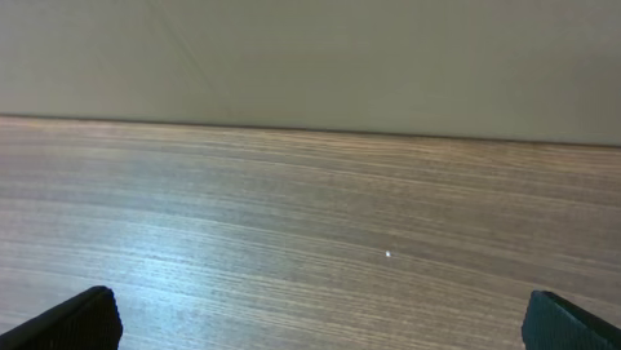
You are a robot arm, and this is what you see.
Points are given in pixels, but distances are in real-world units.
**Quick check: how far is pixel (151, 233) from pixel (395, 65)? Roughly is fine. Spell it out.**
Twenty-eight centimetres.

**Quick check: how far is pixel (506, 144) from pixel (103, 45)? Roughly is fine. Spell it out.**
Thirty-four centimetres.

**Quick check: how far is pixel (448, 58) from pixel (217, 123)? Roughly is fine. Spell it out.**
Twenty-five centimetres.

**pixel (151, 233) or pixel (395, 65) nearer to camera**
Pixel (395, 65).

